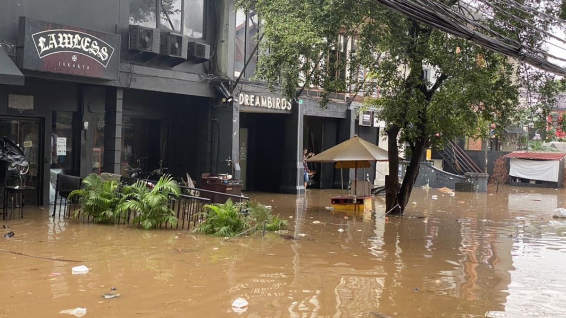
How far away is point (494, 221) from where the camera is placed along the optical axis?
18.4m

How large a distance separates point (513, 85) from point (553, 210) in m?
8.60

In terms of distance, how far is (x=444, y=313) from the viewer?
7699 millimetres

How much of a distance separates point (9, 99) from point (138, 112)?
502 centimetres

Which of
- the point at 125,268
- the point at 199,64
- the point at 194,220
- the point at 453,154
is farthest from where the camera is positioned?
the point at 453,154

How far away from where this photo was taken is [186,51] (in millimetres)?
19406

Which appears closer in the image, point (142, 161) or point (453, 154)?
point (142, 161)

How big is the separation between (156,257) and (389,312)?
13.8ft

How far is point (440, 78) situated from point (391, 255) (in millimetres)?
6701

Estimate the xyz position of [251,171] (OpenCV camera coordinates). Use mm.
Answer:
(-1357, 523, 27438)

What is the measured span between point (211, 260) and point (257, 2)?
9978mm

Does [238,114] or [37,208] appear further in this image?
[238,114]

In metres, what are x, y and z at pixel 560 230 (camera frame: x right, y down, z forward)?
(7.13, 1.83, 16.55)

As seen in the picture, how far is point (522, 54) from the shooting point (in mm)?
10023

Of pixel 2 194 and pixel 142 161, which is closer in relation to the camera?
pixel 2 194

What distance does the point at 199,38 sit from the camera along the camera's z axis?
69.1 feet

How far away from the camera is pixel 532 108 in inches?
614

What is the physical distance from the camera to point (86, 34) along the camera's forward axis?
16141mm

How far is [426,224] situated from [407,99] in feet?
11.3

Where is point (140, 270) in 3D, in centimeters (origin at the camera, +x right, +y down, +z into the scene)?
(-207, 161, 934)

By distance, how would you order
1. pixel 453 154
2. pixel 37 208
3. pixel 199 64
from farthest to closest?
pixel 453 154 > pixel 199 64 > pixel 37 208

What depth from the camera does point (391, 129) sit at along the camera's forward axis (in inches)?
714

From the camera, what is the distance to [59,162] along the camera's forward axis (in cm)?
1809
